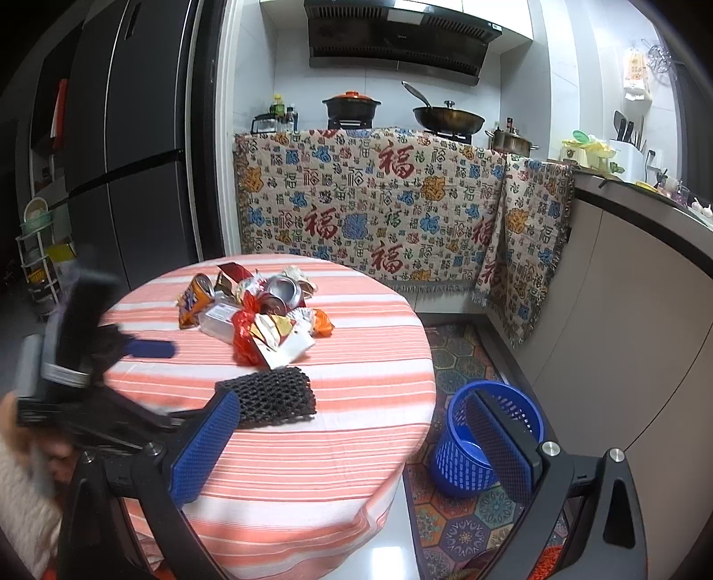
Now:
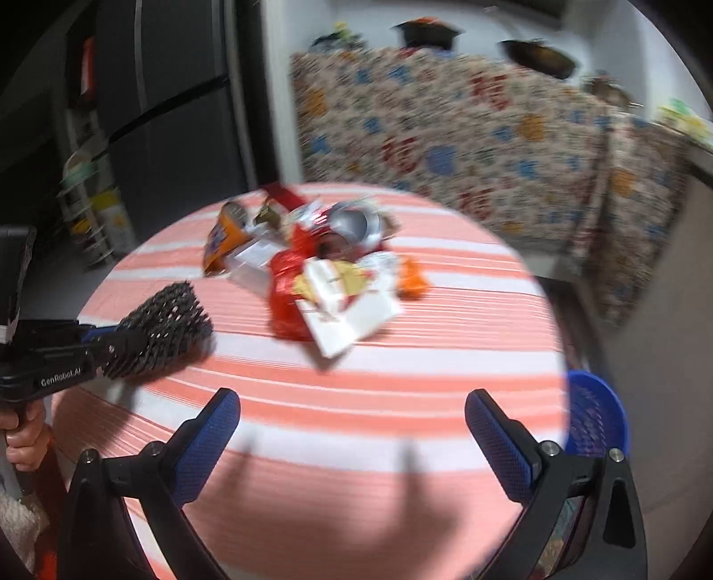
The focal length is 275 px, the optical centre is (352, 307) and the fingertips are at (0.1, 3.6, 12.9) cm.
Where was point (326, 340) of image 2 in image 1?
[270, 363]
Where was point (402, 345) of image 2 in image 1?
[317, 363]
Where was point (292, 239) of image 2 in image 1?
[244, 302]
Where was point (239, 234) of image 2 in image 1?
[206, 298]
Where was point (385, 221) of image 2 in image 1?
[305, 287]
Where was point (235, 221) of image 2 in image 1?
[203, 290]
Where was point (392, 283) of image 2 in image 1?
[308, 327]
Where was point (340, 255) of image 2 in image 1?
[275, 311]
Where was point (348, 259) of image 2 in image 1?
[280, 314]
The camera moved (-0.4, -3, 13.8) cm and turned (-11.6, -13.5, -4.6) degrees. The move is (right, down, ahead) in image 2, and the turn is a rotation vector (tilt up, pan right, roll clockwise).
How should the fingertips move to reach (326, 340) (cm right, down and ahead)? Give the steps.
Same point in image 1: (270, 363)
Lens distortion: small
Corrected for the turn = (270, 363) rotated by (11.6, 13.5, 4.6) degrees = (336, 301)
Disparity in y = 301 - 340 = -39 px
Pixels from centre = 301 - 307 = -6 px
Depth = (focal length * move down - pixels from centre * move ahead) / disparity = (275 * (-3) - (-6) * 13.8) / (-39) = (-825 - (-82.8)) / (-39) = -742.2 / (-39) = 19.0 cm
Right of the camera = (x - centre x) * depth / focal length = (326 - 352) * 19.0 / 275 = -1.8 cm
Down from the camera = (y - centre y) * depth / focal length = (340 - 307) * 19.0 / 275 = 2.3 cm
Offset = (right, down, depth) - fingertips = (-1.8, 2.3, 19.0) - (0.1, 3.6, 12.9) = (-1.9, -1.3, 6.1) cm
Would the fingertips close on that exact spot? no
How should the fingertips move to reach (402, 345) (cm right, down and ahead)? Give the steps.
Same point in image 1: (317, 363)
Lens distortion: small
Corrected for the turn = (317, 363) rotated by (11.6, 13.5, 4.6) degrees = (380, 306)
Disparity in y = 306 - 345 = -39 px
Pixels from centre = 306 - 307 = -1 px
Depth = (focal length * move down - pixels from centre * move ahead) / disparity = (275 * (-3) - (-1) * 13.8) / (-39) = (-825 - (-13.8)) / (-39) = -811.2 / (-39) = 20.8 cm
Right of the camera = (x - centre x) * depth / focal length = (402 - 352) * 20.8 / 275 = 3.8 cm
Down from the camera = (y - centre y) * depth / focal length = (345 - 307) * 20.8 / 275 = 2.9 cm
Offset = (right, down, depth) - fingertips = (3.8, 2.9, 20.8) - (0.1, 3.6, 12.9) = (3.7, -0.7, 7.9) cm
Would the fingertips close on that exact spot? no
